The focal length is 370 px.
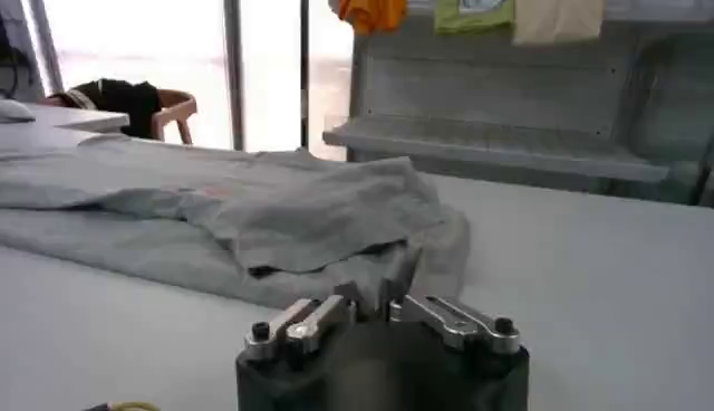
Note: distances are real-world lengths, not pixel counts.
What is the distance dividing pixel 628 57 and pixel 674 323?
1248 millimetres

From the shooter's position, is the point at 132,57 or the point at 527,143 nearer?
the point at 527,143

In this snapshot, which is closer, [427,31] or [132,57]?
[427,31]

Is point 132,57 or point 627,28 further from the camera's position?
point 132,57

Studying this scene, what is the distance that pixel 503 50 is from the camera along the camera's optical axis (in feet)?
4.05

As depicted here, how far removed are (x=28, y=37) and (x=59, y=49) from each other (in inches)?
5.68

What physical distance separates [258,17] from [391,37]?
0.70 meters

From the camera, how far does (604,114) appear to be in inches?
48.15

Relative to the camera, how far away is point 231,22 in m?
1.68

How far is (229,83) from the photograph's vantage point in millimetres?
1794

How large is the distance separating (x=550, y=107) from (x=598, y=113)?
0.15 metres

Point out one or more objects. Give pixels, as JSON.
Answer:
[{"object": "cloth", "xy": [289, 206]}]

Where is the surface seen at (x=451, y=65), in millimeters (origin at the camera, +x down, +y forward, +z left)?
(-517, 1296, -316)

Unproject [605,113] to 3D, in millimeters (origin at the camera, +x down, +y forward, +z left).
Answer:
(-330, 1221, -813)

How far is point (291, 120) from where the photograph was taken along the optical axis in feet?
5.85

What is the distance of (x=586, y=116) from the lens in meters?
1.24

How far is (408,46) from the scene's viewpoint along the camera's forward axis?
1310mm

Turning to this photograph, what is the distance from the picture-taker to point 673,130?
0.92 m
